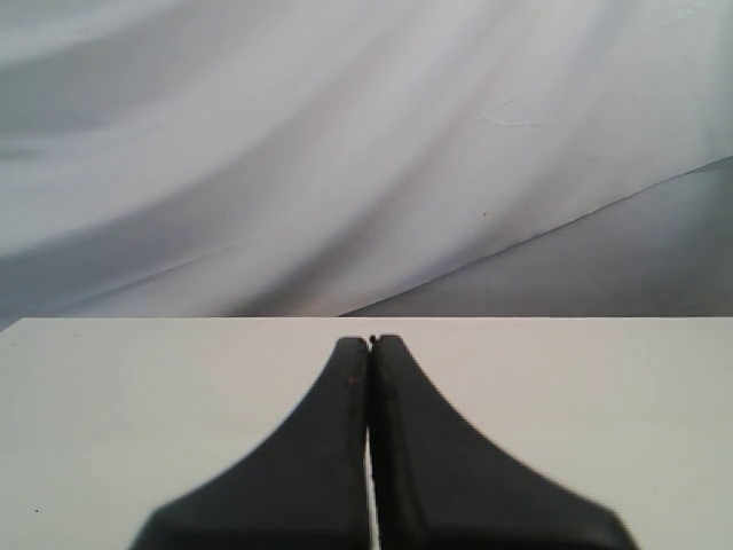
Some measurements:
(1) As seen in the photo, which lies farther from the camera: the table @ <115, 401> or the cloth backdrop @ <344, 138>?
Solution: the cloth backdrop
(2) Estimate the extra distance from the camera to the point at <556, 296> compared with the point at <280, 325>. Answer in centimeters.
Solution: 30.3 centimeters
(3) what depth is the point at <63, 264> at
Answer in centimeters.
Solution: 93.4 centimeters
(4) Estimate depth: the point at <444, 108>. Answer in centimeters.
Solution: 88.3 centimeters
(5) Camera distance of the point at <396, 351>? Answer in centimeters.
Solution: 10.9 centimeters
(6) Tell me the distance from the camera to the point at <724, 97>. Answer in centimeters.
Solution: 91.0 centimeters
